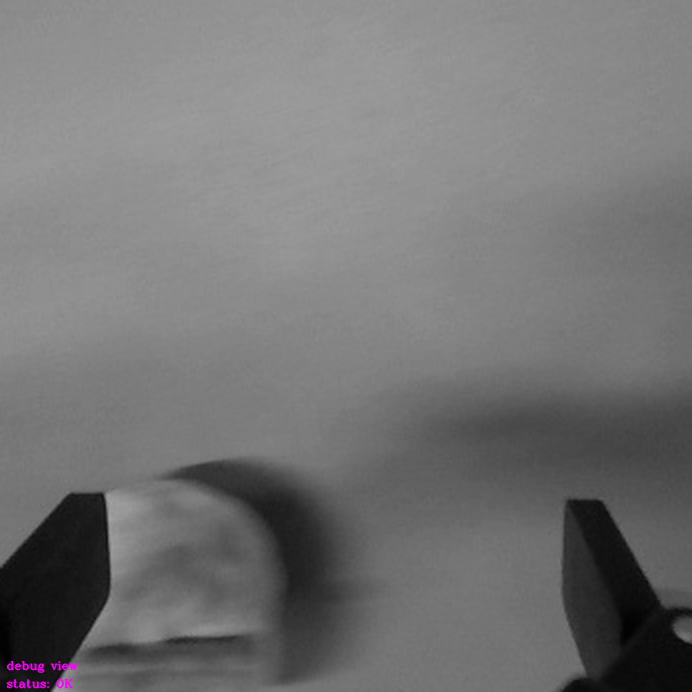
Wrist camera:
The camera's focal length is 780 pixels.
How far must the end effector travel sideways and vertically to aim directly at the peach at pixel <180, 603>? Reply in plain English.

49 mm left and 52 mm down, roughly.

